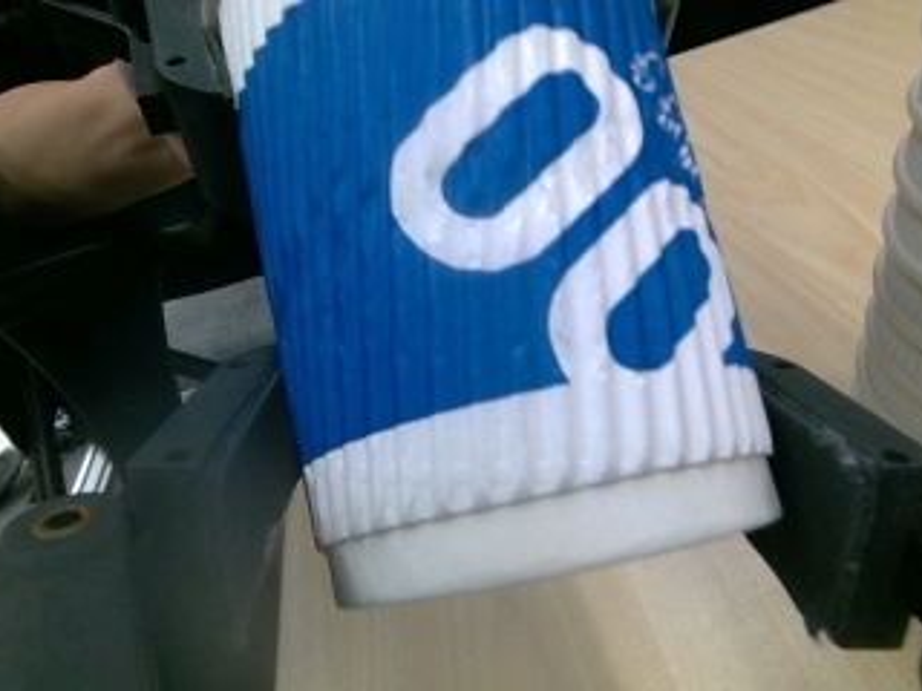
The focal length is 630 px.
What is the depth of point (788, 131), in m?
0.347
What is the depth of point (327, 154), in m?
0.065
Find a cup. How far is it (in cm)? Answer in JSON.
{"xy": [534, 427], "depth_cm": 5.7}
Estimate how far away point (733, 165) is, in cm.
33.5
